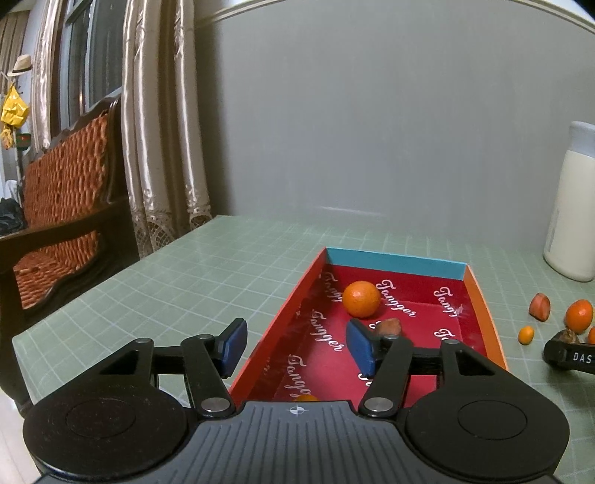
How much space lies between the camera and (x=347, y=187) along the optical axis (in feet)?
1.816

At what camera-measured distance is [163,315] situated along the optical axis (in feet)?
0.961

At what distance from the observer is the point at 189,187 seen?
0.626 meters

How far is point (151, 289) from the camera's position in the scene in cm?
34.5

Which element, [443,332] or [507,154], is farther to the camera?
[507,154]

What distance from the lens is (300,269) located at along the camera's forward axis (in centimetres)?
38.8

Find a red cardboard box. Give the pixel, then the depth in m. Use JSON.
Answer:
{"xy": [483, 310], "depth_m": 0.195}

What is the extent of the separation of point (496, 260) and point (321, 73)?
0.483 metres

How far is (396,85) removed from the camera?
42.9 centimetres

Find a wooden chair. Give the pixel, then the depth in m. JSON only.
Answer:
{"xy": [63, 209], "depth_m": 0.784}

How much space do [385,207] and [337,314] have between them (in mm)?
324

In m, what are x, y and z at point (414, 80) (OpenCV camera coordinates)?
(0.220, -0.330, 0.410)

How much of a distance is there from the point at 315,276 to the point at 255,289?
97mm

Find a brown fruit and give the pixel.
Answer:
(391,326)

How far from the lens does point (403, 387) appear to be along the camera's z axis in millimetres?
67

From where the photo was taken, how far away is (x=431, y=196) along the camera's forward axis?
0.485 meters

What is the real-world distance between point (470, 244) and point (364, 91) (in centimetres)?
35.2

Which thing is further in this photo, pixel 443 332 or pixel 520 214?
pixel 520 214

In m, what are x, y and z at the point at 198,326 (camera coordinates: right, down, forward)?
(-0.105, 0.074, 0.277)

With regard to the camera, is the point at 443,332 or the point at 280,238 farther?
the point at 280,238
